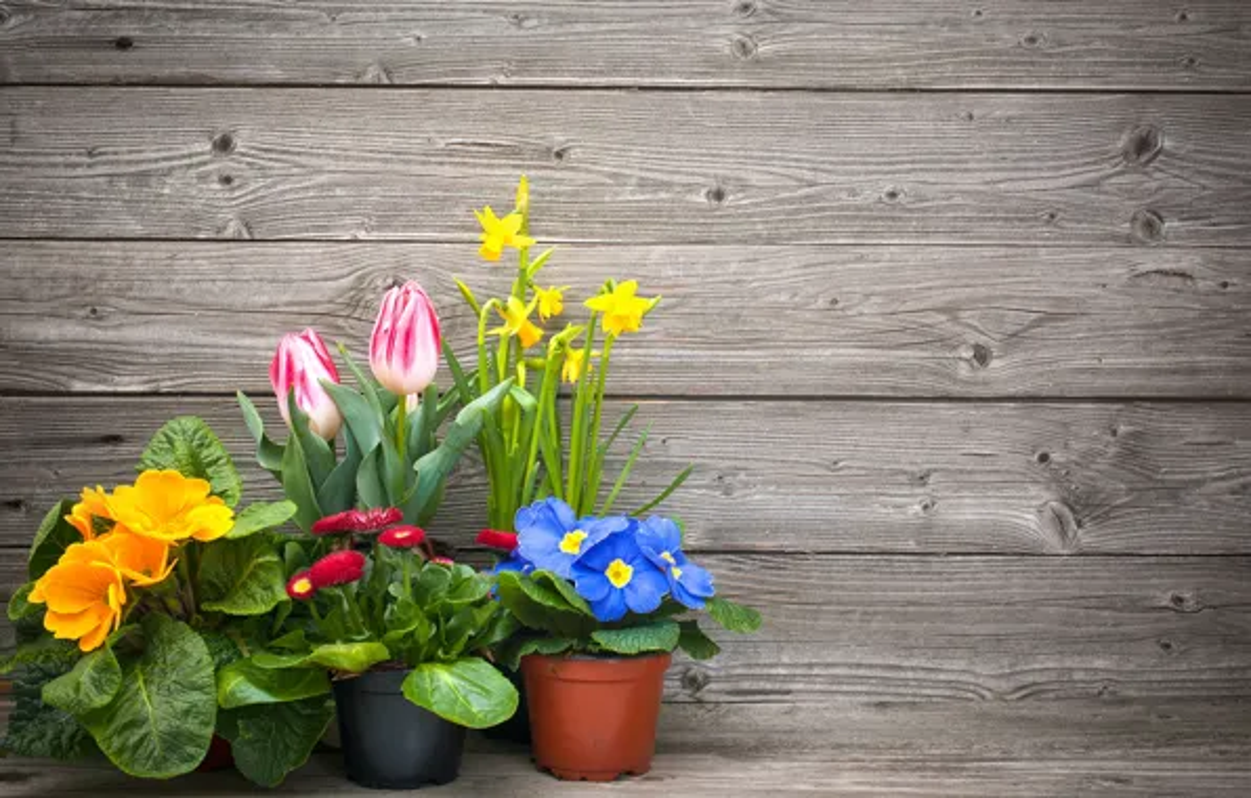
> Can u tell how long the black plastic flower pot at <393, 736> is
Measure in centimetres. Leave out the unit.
10
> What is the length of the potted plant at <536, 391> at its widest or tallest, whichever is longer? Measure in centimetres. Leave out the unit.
40
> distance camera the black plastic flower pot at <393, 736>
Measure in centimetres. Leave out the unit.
140
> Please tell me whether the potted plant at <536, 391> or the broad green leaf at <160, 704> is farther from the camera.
potted plant
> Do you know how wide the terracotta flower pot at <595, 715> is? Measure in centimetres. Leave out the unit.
9
